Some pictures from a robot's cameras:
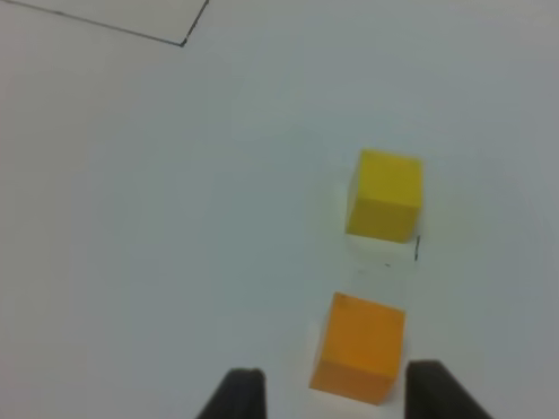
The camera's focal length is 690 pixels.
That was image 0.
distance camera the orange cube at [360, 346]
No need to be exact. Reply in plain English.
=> It's roughly 352 mm from the lens.
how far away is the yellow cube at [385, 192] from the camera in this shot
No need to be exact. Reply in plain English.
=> The camera is 416 mm from the yellow cube at [385, 192].
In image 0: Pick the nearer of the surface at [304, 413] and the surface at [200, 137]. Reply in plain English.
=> It's the surface at [304, 413].
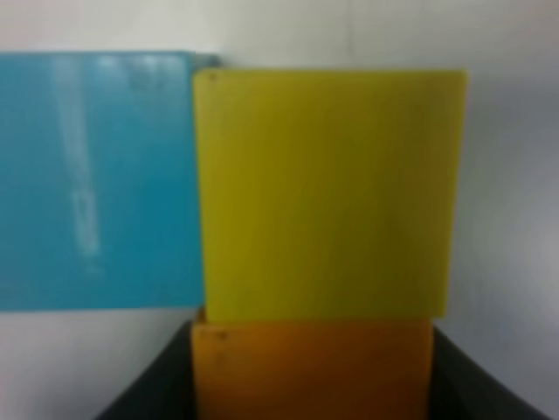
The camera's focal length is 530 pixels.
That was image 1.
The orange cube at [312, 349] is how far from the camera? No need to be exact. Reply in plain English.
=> The orange cube at [312, 349] sits about 101 mm away.
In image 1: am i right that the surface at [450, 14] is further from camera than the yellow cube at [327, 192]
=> yes
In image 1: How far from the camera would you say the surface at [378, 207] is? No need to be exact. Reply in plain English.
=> Approximately 93 mm.
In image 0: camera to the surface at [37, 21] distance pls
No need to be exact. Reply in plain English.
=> 528 mm, roughly.
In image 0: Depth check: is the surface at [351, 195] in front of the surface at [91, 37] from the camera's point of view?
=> yes
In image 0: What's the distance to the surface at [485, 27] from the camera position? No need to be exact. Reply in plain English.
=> That's 611 mm.
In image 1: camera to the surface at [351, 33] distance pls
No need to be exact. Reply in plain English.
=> 113 mm or so.
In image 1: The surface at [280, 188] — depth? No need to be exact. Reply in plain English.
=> Around 91 mm.
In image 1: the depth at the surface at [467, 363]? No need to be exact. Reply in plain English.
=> Approximately 108 mm.
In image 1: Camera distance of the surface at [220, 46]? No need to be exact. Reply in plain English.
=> Estimated at 116 mm.
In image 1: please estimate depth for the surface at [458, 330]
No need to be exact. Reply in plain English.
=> That's 135 mm.
